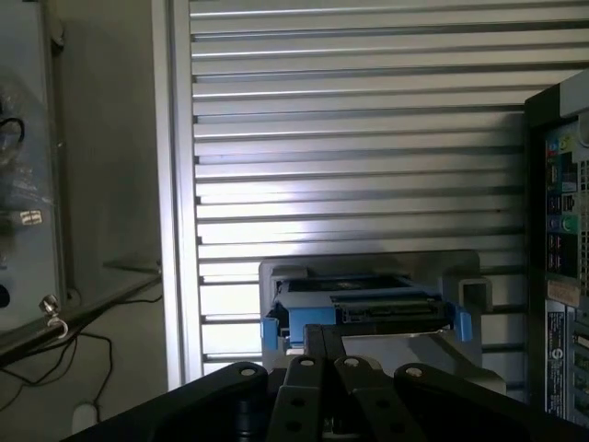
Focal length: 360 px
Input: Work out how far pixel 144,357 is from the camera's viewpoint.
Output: 1208 millimetres
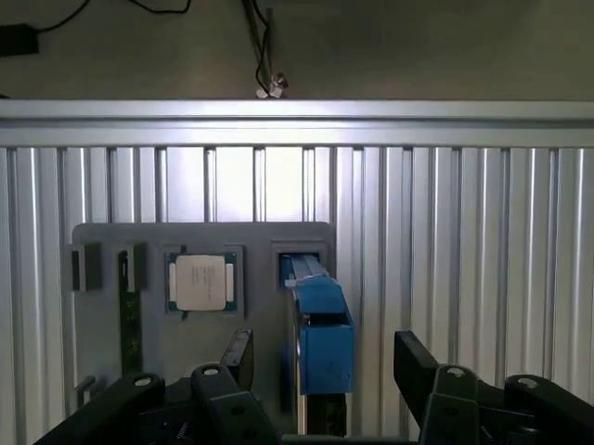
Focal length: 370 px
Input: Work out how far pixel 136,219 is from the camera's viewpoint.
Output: 291 millimetres
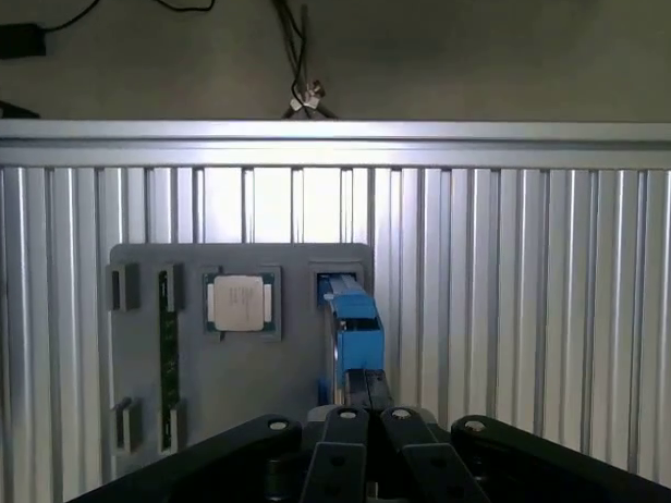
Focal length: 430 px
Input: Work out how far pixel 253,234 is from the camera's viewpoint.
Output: 342 millimetres
